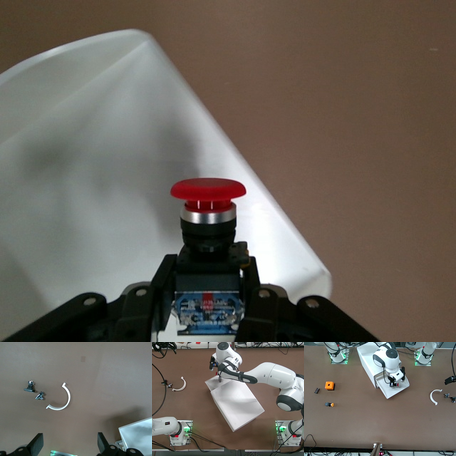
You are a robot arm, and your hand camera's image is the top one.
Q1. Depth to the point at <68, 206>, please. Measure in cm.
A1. Roughly 22.4 centimeters.

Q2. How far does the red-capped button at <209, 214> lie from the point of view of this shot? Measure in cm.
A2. Roughly 13.2 centimeters.

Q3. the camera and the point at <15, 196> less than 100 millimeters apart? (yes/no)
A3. No.

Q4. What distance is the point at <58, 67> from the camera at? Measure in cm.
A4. Roughly 18.7 centimeters.

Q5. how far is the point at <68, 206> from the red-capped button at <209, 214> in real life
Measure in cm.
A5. Roughly 15.3 centimeters.

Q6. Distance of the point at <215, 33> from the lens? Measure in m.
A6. Roughly 0.261 meters.

